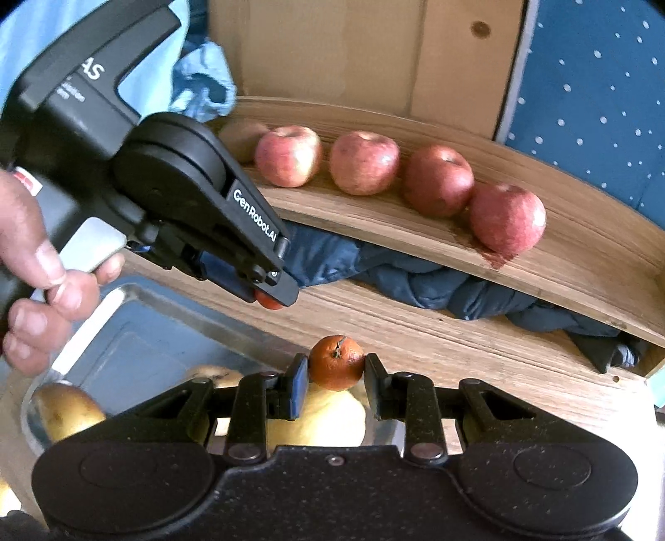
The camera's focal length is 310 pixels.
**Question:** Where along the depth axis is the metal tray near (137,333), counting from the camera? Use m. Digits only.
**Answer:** 0.241

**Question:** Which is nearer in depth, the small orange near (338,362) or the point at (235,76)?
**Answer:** small orange near (338,362)

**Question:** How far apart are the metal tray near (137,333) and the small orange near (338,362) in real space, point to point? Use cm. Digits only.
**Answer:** 20.8

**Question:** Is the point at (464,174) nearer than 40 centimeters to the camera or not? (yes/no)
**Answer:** Yes.

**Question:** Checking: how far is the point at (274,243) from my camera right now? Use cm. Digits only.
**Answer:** 13.0

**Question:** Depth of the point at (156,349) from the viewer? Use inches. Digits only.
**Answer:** 9.2

